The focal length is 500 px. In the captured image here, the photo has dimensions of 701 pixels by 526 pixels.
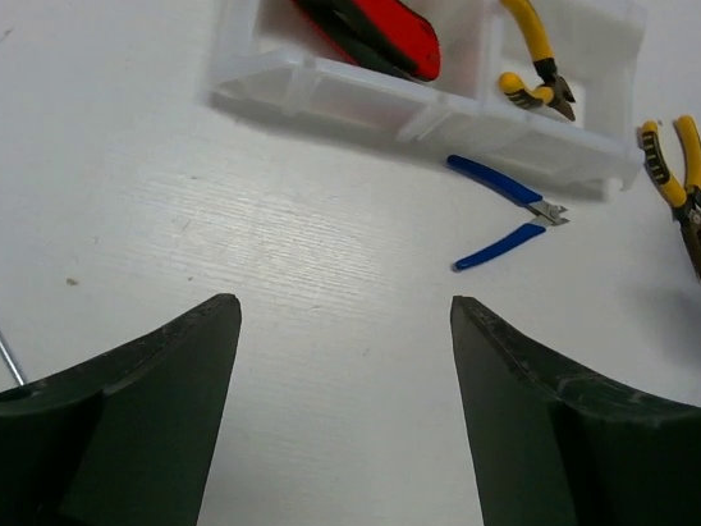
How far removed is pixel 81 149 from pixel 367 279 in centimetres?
21.3

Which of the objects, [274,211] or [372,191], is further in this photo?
[372,191]

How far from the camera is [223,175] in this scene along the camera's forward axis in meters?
0.353

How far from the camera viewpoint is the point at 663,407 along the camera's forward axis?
0.070 meters

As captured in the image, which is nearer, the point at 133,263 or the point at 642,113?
the point at 133,263

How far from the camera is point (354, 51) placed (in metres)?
0.360

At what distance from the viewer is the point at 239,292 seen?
13.61 inches

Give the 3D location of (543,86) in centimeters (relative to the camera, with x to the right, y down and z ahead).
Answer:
(14.9, -13.6, 38.0)

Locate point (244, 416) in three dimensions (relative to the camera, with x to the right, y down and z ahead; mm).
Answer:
(-70, 102, 336)

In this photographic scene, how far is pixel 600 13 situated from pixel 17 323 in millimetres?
458

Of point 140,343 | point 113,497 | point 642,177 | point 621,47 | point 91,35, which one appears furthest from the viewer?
point 642,177

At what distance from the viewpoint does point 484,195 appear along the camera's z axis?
41.2 cm

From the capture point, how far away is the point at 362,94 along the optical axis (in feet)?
1.063

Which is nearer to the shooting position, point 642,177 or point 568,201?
point 568,201

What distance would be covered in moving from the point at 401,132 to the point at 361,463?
242 millimetres

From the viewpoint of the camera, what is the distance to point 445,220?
39.8cm

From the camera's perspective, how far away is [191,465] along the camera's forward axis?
11.3cm

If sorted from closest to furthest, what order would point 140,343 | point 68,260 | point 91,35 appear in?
1. point 140,343
2. point 68,260
3. point 91,35

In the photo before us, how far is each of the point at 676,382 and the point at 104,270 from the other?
0.478m

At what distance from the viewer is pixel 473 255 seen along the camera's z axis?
393 millimetres

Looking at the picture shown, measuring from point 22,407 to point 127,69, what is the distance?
0.335 metres

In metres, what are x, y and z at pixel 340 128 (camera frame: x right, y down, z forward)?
(-0.007, -0.103, 0.382)
